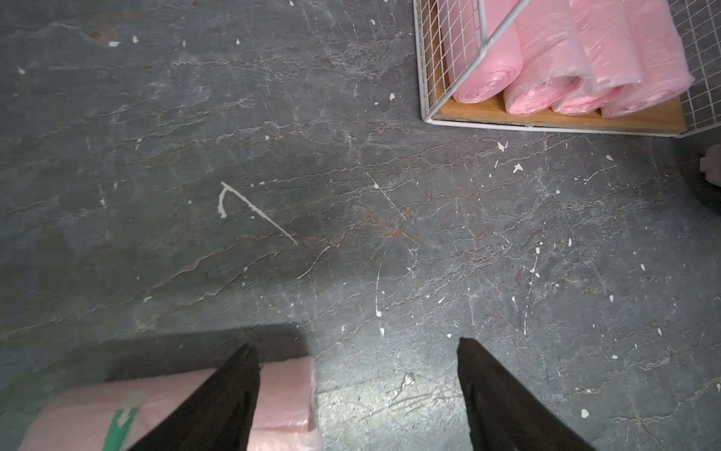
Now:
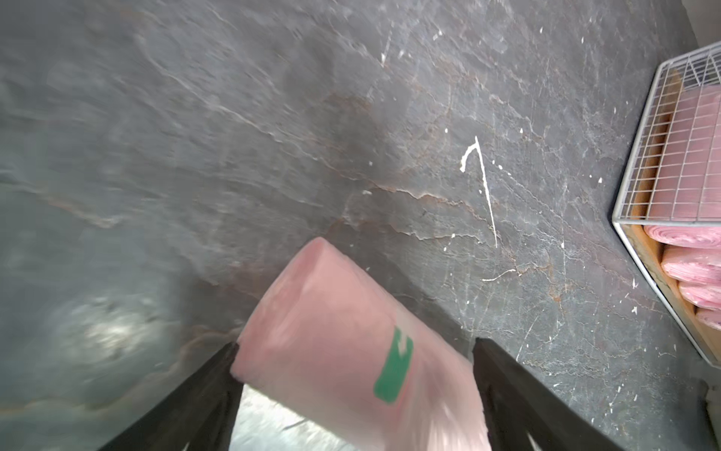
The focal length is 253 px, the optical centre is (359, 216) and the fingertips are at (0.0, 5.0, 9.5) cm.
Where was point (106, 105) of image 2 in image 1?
out of view
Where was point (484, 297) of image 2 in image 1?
[307, 289]
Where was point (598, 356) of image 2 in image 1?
[486, 242]
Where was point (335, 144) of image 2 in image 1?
[102, 289]
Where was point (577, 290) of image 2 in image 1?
[420, 208]
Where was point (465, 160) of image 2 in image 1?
[222, 207]
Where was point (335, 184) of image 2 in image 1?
[118, 313]
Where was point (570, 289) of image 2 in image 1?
[410, 213]
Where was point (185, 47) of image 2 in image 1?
out of view
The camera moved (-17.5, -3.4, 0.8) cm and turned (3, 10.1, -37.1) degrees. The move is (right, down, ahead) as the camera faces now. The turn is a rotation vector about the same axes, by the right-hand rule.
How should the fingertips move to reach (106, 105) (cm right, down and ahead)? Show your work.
In image 1: out of view, so can't triangulate
Depth ≈ 8.9 cm
Right of the camera ≈ -9.0 cm
Down from the camera ≈ -3.7 cm
Offset = (right, down, depth) - fingertips = (-9.0, -3.7, 8.9) - (0.0, 5.0, 9.5) = (-9.0, -8.7, -0.6) cm
Between the fingers? no
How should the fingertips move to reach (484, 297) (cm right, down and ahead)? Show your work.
In image 1: (307, 289)
Lens distortion: small
Corrected for the turn = (307, 289) rotated by (-3, -10.1, 37.1) degrees = (219, 243)
Shift in x = 219 - 484 = -265 px
Pixels from centre = 219 - 359 = -140 px
Depth = (focal length * move right - pixels from centre * move ahead) / shift = (253 * (-17.5) - (-140) * 0.8) / (-265) = (-4427.5 - (-112)) / (-265) = -4315.5 / (-265) = 16.3 cm
Right of the camera ≈ 8.1 cm
Down from the camera ≈ 4.9 cm
Offset = (right, down, depth) - fingertips = (8.1, 4.9, 16.3) - (0.0, 5.0, 9.5) = (8.1, -0.1, 6.8) cm
Between the fingers? no
